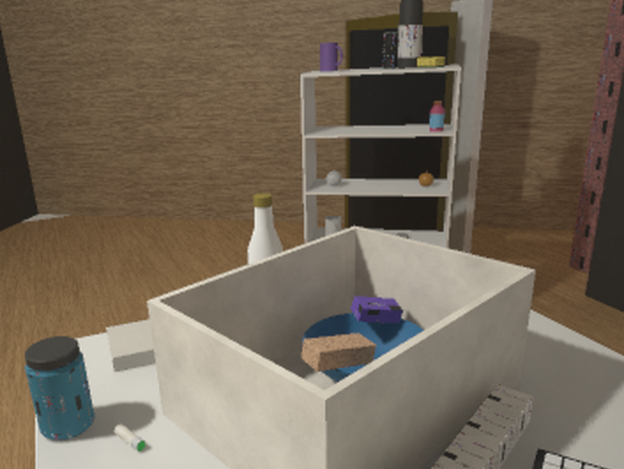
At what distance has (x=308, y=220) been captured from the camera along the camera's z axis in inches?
96.76

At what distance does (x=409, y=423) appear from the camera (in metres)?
0.596

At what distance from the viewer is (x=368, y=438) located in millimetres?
543

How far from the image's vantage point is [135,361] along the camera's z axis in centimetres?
83.8

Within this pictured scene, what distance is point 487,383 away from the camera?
28.38 inches

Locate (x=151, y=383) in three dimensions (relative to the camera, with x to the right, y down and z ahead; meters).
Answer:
(-0.241, 0.223, 0.801)

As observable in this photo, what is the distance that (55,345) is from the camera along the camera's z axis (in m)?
0.671

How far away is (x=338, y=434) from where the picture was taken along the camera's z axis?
19.84 inches

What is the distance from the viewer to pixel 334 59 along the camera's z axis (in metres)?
2.344

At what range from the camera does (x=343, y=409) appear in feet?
1.646

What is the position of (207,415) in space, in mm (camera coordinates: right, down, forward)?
(-124, 214, 638)
